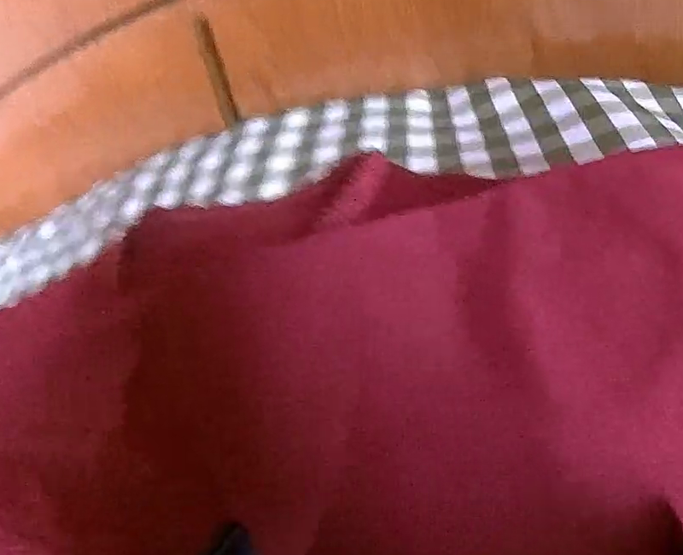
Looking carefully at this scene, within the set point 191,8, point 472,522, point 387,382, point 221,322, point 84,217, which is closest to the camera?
point 472,522

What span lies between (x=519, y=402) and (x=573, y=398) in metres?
0.014

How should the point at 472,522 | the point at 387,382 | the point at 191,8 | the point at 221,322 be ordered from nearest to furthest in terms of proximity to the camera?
the point at 472,522 → the point at 387,382 → the point at 221,322 → the point at 191,8

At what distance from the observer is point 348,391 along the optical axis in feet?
0.475

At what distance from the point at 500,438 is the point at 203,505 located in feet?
0.276

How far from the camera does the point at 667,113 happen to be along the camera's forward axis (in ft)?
0.887

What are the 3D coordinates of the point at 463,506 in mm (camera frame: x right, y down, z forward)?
(27, 52, 110)

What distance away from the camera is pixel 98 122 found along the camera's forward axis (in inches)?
17.15

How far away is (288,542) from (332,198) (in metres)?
0.155

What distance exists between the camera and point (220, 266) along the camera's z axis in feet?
0.666

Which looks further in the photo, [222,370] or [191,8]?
[191,8]

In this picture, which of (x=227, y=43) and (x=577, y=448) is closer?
(x=577, y=448)

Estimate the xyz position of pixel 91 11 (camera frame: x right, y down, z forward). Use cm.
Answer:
(-21.7, -22.7, 36.3)

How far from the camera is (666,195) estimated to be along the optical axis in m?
0.152

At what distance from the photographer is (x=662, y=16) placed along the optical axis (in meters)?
0.307

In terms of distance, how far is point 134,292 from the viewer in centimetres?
23.5

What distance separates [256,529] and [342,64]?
1.126 feet

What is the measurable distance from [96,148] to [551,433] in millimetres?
475

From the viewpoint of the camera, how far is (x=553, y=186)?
17.2cm

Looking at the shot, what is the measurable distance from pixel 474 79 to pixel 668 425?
12.98 inches

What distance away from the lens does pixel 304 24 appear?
363 millimetres

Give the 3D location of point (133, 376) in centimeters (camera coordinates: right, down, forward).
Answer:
(-8.0, 3.3, 18.6)
